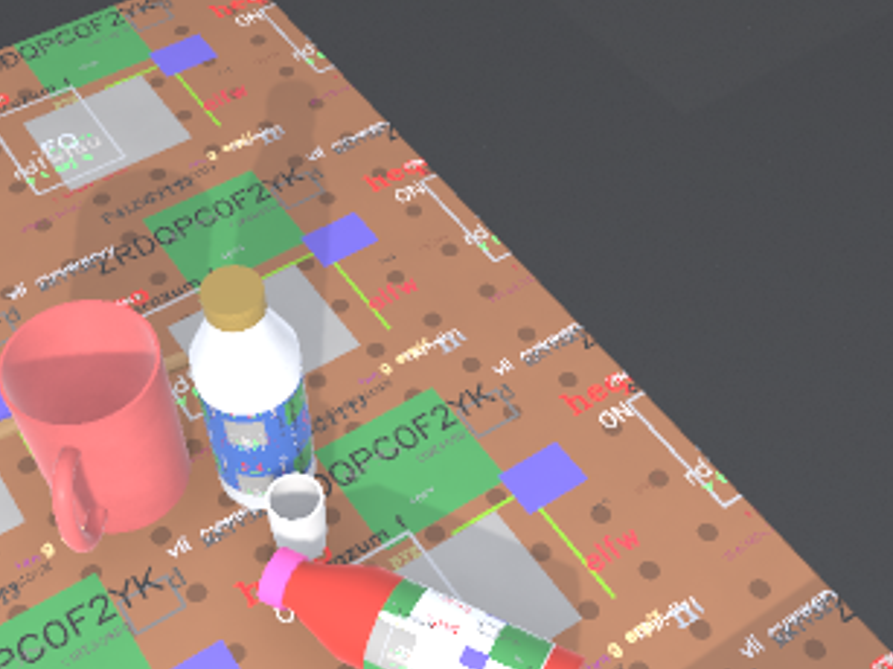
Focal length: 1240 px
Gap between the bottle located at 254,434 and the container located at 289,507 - 0.01 metres
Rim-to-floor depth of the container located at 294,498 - 0.04 metres
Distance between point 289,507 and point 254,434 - 0.06 metres
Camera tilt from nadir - 38°
